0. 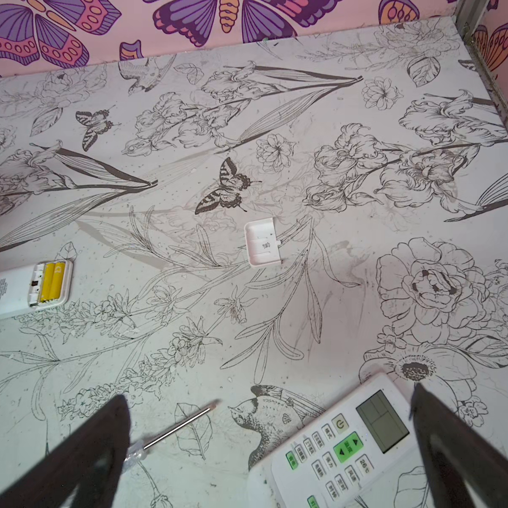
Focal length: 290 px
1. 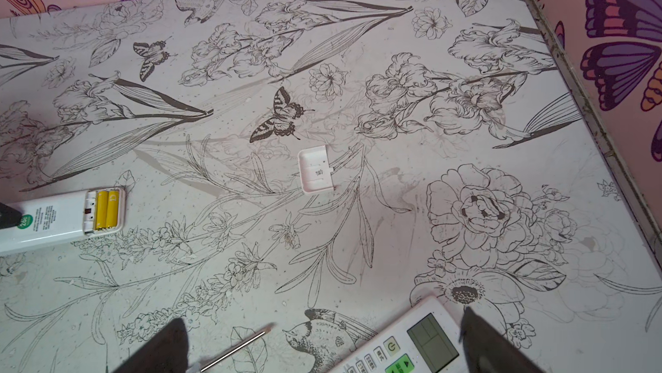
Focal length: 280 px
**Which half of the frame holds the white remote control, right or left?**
left

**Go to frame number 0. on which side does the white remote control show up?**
right

